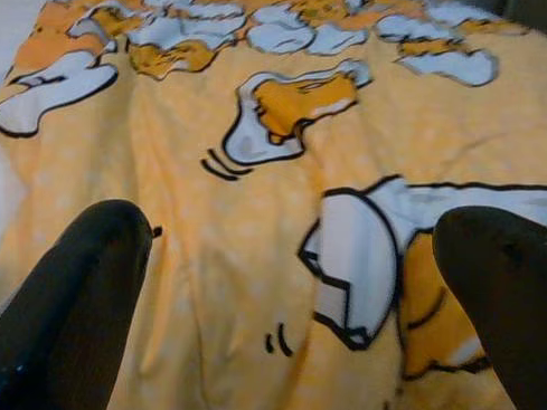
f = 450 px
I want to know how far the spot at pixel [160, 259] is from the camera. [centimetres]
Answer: 32.2 centimetres
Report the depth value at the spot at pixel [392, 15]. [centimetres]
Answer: 77.1 centimetres
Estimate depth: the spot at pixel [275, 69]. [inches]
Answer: 22.2 inches
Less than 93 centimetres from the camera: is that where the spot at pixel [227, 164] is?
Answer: Yes
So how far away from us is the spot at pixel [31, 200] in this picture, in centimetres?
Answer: 32.8 centimetres
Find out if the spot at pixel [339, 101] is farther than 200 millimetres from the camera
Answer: Yes
